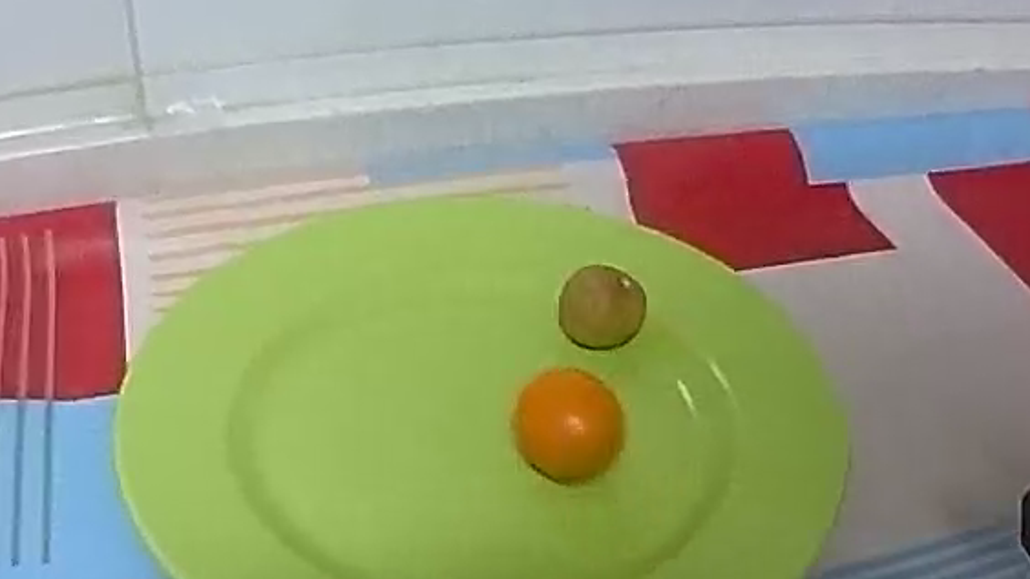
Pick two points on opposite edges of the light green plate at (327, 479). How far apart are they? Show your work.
Actual size: about 21.2 cm
Edge pixels: (115, 451), (846, 451)
Apparent size = 846 - 115 = 731 px
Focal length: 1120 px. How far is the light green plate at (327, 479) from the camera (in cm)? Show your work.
Depth = focal length * actual size / apparent size = 1120 * 21.2 / 731 = 32.5 cm
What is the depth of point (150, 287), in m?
0.40
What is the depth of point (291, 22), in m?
0.42
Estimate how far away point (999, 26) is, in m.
0.47
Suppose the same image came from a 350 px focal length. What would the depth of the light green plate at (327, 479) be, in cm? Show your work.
Depth = focal length * actual size / apparent size = 350 * 21.2 / 731 = 10.2 cm
